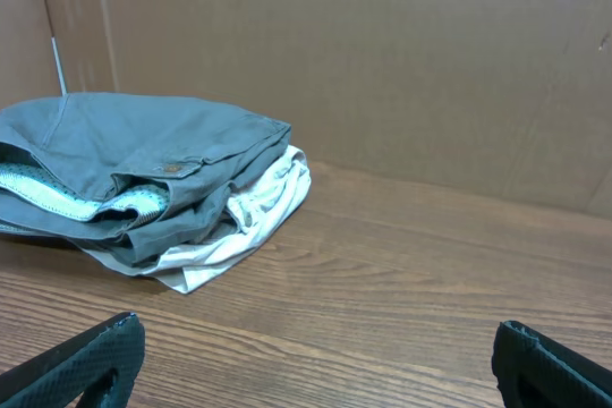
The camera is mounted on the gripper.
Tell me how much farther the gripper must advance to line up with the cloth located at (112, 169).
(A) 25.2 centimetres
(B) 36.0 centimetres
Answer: A
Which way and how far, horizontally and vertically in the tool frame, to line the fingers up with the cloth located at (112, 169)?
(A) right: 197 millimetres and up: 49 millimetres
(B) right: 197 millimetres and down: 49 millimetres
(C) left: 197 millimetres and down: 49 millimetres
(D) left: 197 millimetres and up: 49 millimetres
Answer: C
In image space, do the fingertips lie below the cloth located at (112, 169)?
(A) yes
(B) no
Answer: A
